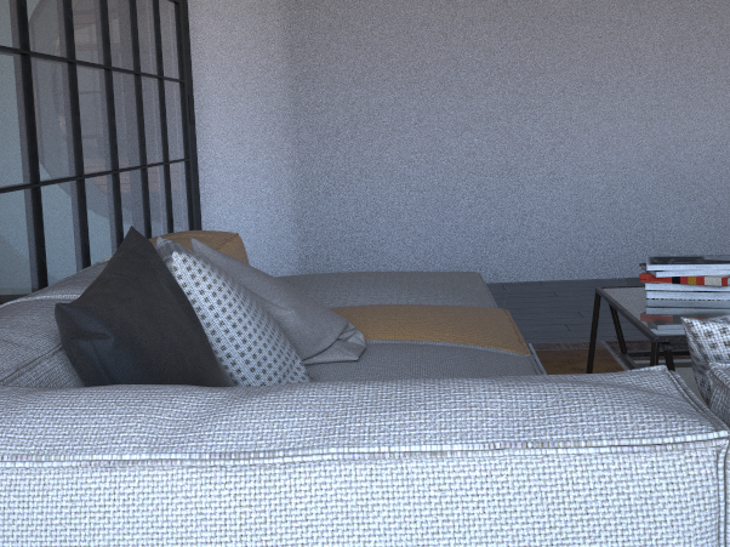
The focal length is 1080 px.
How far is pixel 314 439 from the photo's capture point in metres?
1.03

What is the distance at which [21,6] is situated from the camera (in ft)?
9.61

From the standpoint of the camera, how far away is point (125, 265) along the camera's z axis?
1800 mm

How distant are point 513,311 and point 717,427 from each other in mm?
4291

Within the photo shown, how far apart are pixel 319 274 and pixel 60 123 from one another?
3.64 feet

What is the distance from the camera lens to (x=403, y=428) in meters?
1.03

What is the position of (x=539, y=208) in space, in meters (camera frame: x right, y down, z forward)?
(0.97, -0.37, 6.12)

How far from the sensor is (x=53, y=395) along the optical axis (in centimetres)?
112

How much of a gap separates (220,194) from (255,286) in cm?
391

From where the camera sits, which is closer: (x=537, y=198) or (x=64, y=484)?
(x=64, y=484)

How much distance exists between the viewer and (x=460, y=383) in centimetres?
111

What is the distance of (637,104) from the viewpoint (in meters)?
6.02

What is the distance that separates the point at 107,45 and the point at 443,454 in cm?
312

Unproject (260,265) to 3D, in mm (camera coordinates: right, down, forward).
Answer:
(-610, -49, 6228)

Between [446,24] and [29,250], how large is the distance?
3609mm

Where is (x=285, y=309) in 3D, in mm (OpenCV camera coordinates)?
(-163, 74, 2202)

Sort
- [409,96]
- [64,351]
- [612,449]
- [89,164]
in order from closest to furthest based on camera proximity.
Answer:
[612,449]
[64,351]
[89,164]
[409,96]

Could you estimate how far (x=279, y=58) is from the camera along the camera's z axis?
19.9 feet

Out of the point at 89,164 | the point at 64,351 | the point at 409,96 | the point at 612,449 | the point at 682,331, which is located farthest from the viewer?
the point at 409,96

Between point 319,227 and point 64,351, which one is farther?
point 319,227

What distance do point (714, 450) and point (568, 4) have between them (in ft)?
17.4

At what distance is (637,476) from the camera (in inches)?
38.7

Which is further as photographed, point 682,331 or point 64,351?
point 682,331
